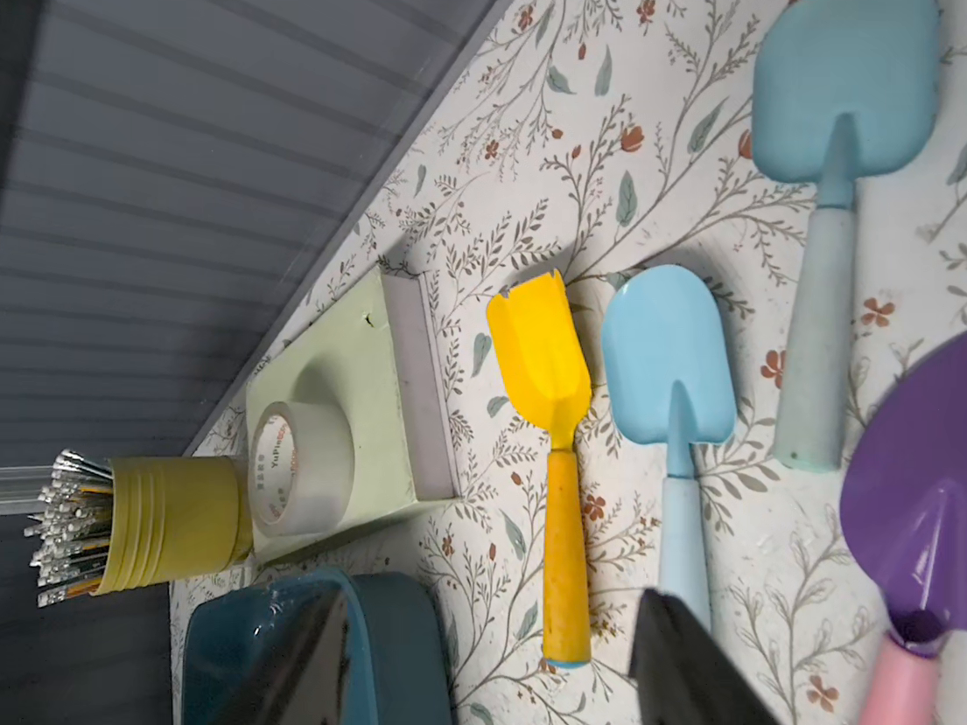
Prompt: Considering the yellow shovel @ (536, 347) and the light blue shovel @ (665, 339), which is closer to the gripper's fingertip position?
Response: The light blue shovel.

Prompt: In this gripper-camera shot, is the pale handle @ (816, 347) positioned more than 90 mm from the fingertips, measured point to point?
Response: Yes.

